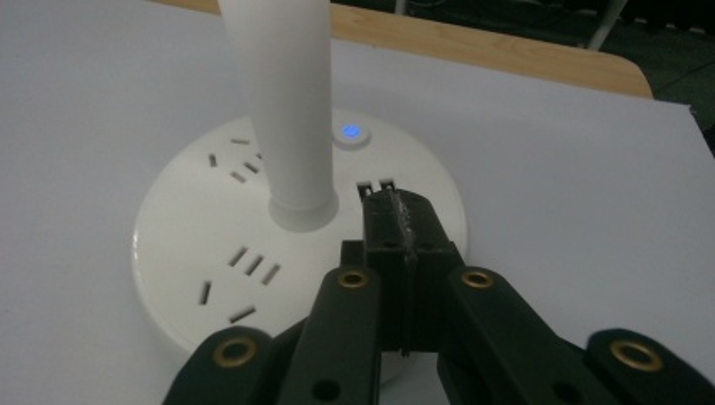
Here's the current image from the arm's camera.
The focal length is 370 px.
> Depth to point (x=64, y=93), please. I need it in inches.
Roughly 8.3 inches.
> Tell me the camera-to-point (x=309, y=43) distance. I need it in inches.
Roughly 3.0 inches.
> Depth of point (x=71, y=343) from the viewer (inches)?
Roughly 4.9 inches.
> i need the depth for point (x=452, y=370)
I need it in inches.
Roughly 2.8 inches.
